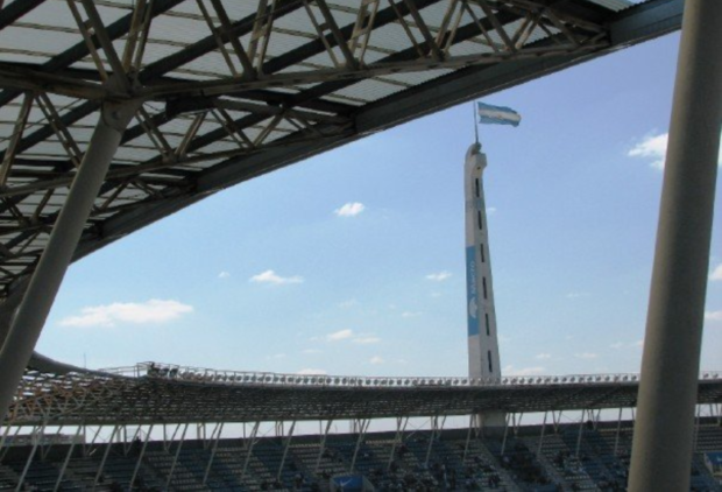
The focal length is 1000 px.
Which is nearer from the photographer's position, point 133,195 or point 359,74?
point 359,74

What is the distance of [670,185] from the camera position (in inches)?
223

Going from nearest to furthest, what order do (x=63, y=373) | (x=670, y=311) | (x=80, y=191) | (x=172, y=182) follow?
1. (x=670, y=311)
2. (x=80, y=191)
3. (x=172, y=182)
4. (x=63, y=373)

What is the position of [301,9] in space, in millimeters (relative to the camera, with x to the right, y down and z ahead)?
(-1023, -4022, 16984)

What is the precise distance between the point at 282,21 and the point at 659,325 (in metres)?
13.0

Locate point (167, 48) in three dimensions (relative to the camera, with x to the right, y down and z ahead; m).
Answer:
(-3.50, -3.56, 17.98)

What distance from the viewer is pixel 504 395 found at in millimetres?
71688

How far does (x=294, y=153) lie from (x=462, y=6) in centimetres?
699

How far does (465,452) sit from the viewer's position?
74375 millimetres

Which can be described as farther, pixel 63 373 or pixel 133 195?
pixel 63 373

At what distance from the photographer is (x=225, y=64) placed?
19406mm

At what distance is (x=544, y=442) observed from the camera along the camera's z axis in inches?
3127

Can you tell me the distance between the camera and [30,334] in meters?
14.2

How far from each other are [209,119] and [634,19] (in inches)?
364

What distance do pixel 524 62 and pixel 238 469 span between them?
1948 inches

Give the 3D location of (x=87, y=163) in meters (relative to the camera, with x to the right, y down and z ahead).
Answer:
(-4.14, -1.24, 15.09)

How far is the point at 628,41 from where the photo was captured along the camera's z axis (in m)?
17.2

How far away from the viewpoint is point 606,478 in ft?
245

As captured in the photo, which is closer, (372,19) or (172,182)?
(372,19)

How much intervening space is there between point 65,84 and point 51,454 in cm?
4447

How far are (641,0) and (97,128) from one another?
9.20 meters

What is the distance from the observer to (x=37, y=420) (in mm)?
49719

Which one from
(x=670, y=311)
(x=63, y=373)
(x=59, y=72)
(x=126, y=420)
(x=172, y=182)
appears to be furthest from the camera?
(x=126, y=420)
